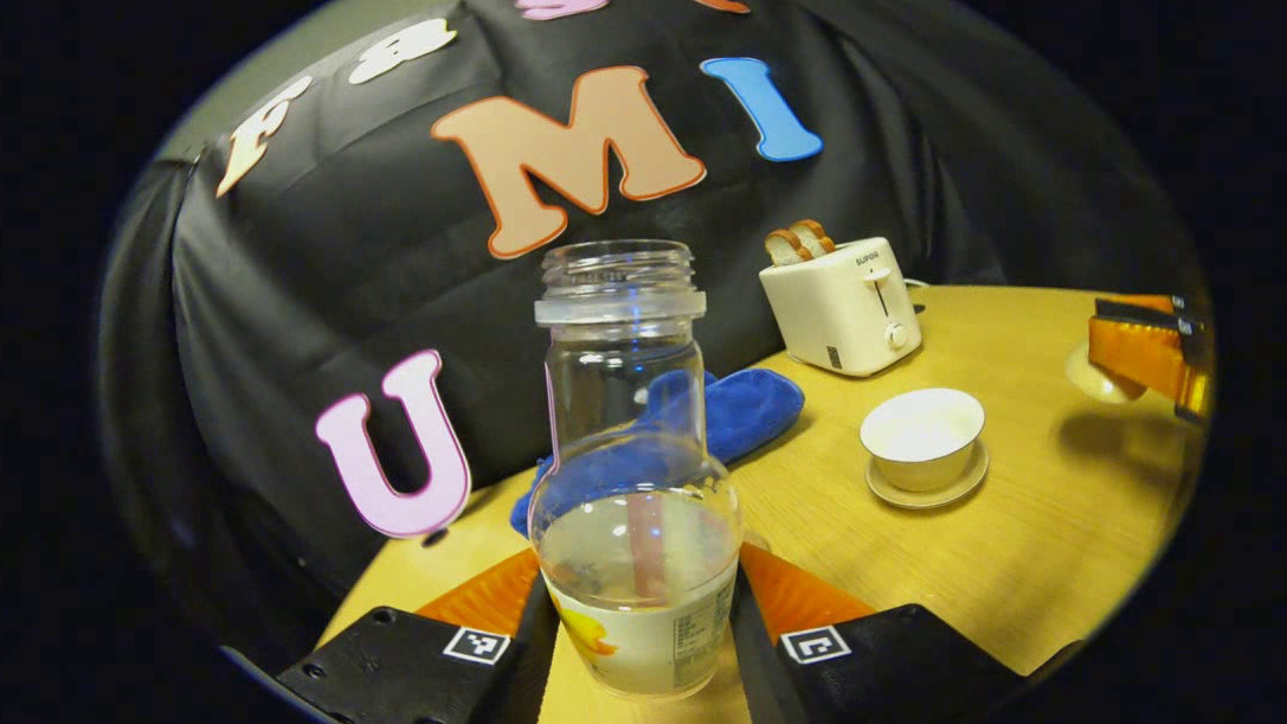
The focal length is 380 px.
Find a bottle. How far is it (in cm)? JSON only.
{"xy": [632, 517], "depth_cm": 8.7}
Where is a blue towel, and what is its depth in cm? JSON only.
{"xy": [754, 402], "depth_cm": 39.9}
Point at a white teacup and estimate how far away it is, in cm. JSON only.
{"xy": [922, 428], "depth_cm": 23.4}
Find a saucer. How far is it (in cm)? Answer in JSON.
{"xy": [907, 499], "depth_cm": 19.9}
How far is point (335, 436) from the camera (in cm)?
46.6
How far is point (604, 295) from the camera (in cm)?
8.2
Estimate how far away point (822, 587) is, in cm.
9.3
